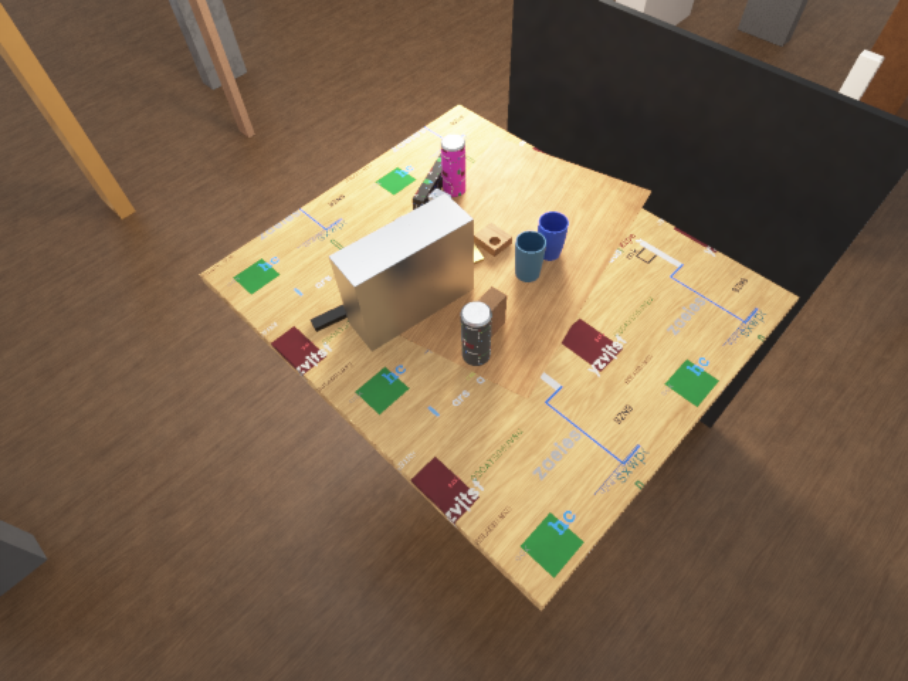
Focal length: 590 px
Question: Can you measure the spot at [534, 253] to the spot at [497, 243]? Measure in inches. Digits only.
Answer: 6

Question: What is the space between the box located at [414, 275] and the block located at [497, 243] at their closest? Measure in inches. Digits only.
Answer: 3

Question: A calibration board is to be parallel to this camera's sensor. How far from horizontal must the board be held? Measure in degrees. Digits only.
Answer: 34

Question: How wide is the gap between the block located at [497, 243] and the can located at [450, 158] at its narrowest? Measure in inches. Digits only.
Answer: 5

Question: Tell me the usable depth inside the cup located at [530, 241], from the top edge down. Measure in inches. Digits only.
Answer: 4

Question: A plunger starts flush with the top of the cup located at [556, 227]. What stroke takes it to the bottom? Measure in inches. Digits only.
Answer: 3

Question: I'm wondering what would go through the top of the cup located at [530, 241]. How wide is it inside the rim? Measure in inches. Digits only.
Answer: 2

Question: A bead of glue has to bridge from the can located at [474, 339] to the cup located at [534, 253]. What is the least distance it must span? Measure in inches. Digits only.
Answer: 7

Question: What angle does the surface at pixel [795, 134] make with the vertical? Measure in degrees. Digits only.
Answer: 0

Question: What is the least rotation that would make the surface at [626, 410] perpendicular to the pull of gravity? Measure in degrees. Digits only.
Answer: 0

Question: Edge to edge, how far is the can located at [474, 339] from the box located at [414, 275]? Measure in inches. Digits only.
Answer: 4

